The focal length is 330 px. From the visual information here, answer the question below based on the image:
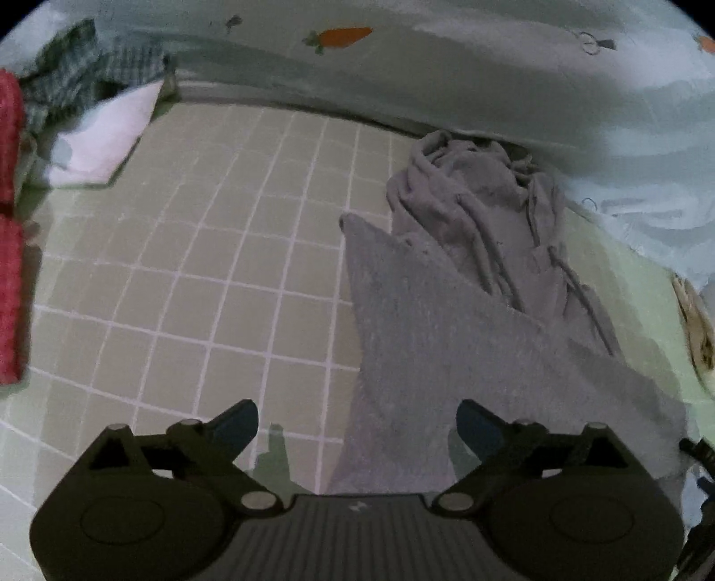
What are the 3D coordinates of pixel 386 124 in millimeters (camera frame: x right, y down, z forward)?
(37, -239, 342)

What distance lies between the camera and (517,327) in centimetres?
23.1

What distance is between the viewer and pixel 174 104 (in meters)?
0.30

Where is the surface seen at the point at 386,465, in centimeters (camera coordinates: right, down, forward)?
(1.7, 7.5, 17.2)

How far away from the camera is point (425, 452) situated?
181 mm

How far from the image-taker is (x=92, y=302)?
7.09 inches

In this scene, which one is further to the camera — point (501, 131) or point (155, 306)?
point (501, 131)

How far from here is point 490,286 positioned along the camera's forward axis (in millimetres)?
243

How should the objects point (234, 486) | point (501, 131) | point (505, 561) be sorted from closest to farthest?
point (505, 561), point (234, 486), point (501, 131)

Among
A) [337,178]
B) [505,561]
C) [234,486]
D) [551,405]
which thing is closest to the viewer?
[505,561]

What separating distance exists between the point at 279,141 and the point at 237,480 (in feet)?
1.05

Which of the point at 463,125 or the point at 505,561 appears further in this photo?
the point at 463,125

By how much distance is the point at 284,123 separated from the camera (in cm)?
31.0

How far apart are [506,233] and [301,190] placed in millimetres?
200

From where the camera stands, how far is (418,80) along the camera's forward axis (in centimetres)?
27.7

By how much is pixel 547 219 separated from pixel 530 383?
0.658ft

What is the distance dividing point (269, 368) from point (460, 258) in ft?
0.53

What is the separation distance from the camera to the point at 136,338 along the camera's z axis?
18.0 cm

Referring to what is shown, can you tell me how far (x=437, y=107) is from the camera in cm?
30.7

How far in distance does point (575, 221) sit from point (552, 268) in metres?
0.18

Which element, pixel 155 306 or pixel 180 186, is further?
pixel 180 186

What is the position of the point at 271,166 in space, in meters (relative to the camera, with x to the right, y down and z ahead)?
(-0.076, -0.146, 0.274)

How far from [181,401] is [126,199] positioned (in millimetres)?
187
